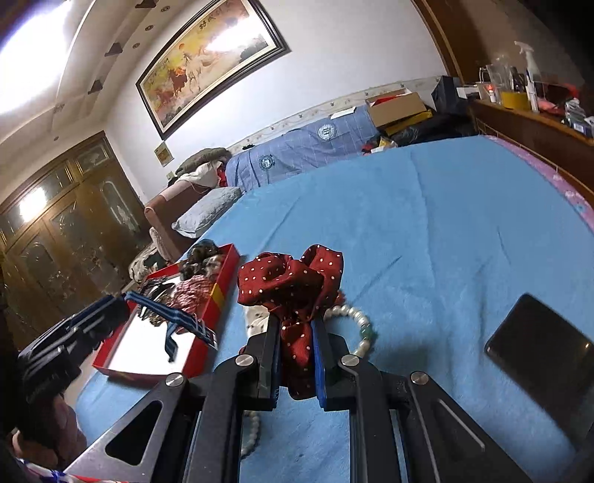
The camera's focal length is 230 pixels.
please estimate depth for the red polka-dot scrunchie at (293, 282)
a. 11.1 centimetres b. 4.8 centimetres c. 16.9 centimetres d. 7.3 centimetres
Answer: a.
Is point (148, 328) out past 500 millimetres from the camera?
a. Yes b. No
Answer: b.
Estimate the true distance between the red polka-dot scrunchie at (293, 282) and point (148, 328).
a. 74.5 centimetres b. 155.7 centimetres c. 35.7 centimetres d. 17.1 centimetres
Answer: c.
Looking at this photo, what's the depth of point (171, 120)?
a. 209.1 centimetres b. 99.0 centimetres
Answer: a.
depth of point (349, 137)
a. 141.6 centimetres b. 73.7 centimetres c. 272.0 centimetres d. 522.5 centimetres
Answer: a.
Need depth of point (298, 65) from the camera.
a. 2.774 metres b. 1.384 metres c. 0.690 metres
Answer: b.
